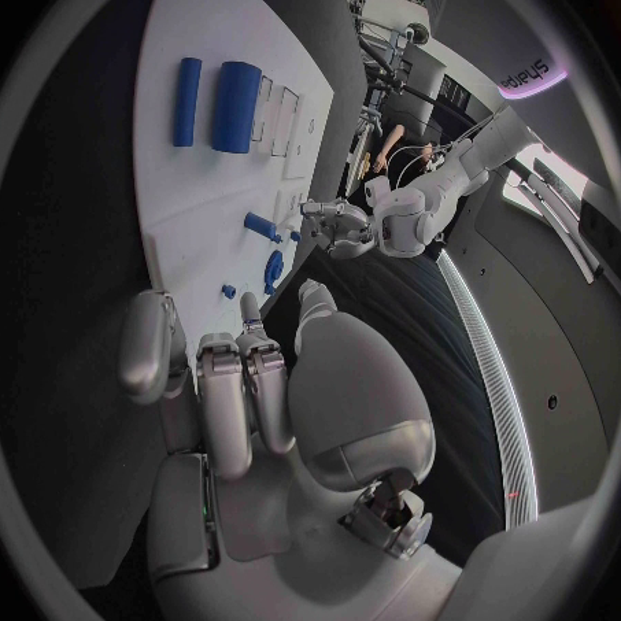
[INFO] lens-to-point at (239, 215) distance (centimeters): 18
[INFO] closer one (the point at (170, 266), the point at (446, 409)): point at (170, 266)
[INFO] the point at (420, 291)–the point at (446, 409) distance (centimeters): 115
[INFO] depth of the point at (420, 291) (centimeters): 181
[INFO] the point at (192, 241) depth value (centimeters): 13
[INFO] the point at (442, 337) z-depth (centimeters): 141
